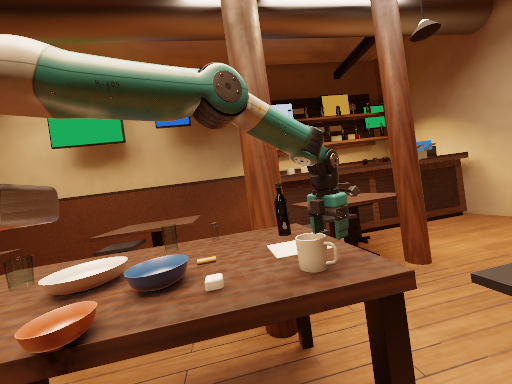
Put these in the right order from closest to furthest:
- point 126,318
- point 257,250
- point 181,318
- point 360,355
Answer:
1. point 181,318
2. point 126,318
3. point 257,250
4. point 360,355

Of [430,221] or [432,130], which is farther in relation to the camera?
[432,130]

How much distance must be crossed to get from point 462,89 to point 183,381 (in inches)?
231.26

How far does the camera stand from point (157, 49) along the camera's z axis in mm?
4277

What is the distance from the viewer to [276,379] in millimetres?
1092

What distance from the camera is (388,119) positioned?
2.249 meters

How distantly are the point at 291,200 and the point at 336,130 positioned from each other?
3030 millimetres

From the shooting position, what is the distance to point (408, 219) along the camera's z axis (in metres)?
2.188

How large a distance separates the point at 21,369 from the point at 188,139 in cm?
503.7

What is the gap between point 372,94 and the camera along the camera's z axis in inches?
227.73

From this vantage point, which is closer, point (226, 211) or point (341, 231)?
point (341, 231)

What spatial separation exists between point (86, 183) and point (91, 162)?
1.601 ft

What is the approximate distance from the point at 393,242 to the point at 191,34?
4033 millimetres

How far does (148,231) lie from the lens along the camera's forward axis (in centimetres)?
232.9

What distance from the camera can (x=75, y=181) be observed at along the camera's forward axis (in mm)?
4612

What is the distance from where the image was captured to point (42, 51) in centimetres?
23.0

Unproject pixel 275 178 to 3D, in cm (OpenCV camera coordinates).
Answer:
(13.3, -9.2, 140.1)

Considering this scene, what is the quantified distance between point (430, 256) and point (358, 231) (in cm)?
94.7

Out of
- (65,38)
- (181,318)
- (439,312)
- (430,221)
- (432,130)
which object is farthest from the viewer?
(432,130)

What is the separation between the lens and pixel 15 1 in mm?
2283

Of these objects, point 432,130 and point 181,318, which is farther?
point 432,130

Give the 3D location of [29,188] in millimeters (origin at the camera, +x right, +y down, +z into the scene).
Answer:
(-269, -4, 243)

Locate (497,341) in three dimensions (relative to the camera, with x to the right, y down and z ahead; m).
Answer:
(1.336, 0.827, 1.136)
